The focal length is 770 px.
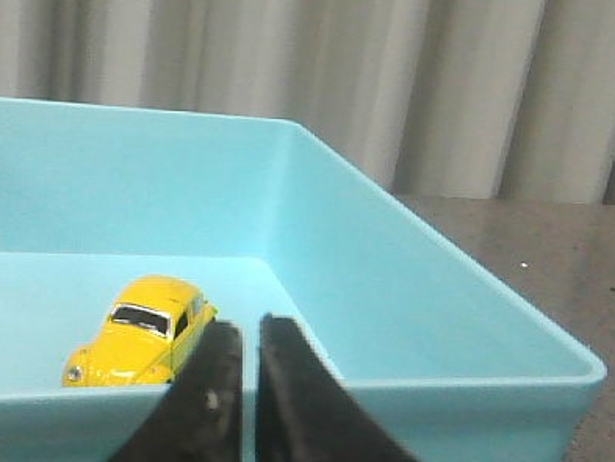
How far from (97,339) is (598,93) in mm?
635

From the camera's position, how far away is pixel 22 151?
0.450 meters

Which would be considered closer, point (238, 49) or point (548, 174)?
point (238, 49)

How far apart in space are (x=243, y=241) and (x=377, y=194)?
6.16 inches

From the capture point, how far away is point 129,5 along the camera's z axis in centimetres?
63.0

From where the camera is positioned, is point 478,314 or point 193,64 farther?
point 193,64

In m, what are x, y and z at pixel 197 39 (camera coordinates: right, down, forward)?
(-0.100, -0.174, 0.691)

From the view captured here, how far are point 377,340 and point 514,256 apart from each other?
1.023ft

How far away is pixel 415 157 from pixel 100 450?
0.624 m

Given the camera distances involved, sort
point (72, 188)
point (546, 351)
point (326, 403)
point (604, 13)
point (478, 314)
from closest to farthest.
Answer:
point (326, 403) → point (546, 351) → point (478, 314) → point (72, 188) → point (604, 13)

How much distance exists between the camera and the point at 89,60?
2.164 ft

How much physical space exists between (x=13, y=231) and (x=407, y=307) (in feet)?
0.841

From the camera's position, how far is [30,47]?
61.9cm

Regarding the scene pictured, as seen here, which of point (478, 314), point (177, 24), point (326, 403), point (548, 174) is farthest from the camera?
point (548, 174)

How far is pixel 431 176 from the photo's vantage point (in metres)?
0.806

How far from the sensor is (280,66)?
686 mm

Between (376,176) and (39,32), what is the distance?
1.117 feet

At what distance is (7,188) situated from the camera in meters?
0.456

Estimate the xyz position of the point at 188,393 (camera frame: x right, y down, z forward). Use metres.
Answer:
(-0.013, 0.018, 0.087)

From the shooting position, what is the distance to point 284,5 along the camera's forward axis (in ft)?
2.184

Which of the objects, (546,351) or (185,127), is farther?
(185,127)

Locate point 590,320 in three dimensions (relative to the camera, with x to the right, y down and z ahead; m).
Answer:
(0.194, 0.061, 0.555)

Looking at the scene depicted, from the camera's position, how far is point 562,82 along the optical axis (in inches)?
31.62
